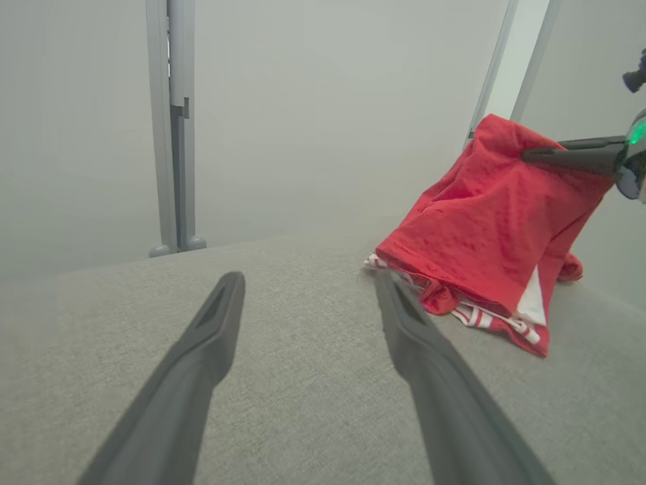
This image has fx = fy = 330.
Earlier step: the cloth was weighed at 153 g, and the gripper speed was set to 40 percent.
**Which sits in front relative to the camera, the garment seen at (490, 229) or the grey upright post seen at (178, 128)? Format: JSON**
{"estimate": "garment"}

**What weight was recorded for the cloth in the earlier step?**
The cloth was recorded at 153 g.

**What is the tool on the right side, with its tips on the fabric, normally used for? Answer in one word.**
Gripping

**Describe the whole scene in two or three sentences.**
A dark gripper on the right holds up part of a red cloth item with white trim, while the rest of it hangs down onto a pale grey surface. Two grey gripper fingers reach in from the bottom of the view with nothing between them. Behind the surface are plain pale panels and grey upright posts.

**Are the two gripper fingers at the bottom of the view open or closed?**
They are open, with a gap between them.

